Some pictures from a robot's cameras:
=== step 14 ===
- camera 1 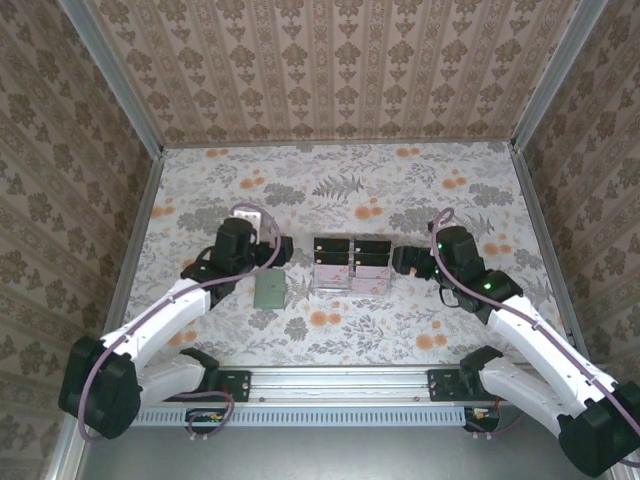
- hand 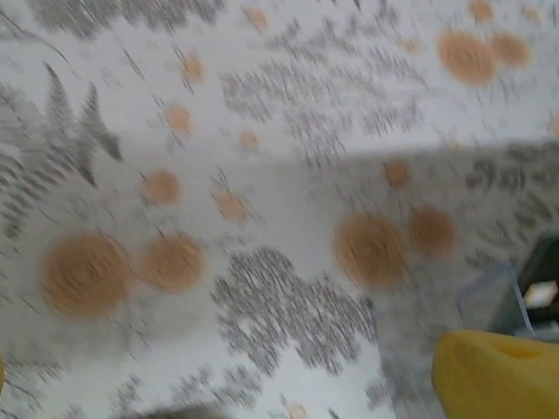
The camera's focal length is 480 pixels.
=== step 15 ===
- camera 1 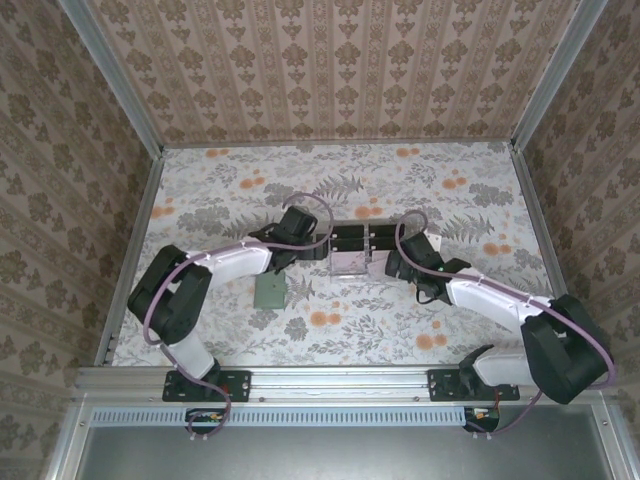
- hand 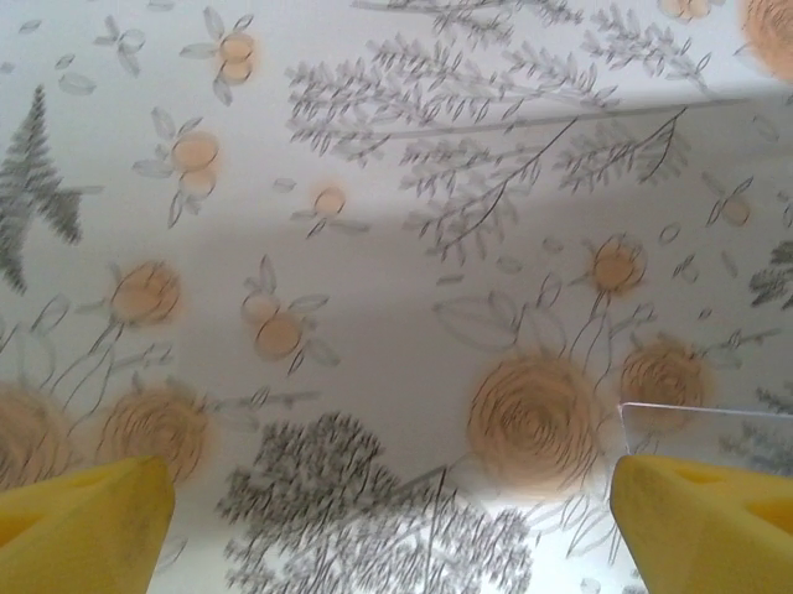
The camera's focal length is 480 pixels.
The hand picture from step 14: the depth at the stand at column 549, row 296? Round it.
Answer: I'd say 16 cm.
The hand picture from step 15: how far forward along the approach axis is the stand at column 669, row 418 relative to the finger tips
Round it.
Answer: 4 cm from the fingertips.
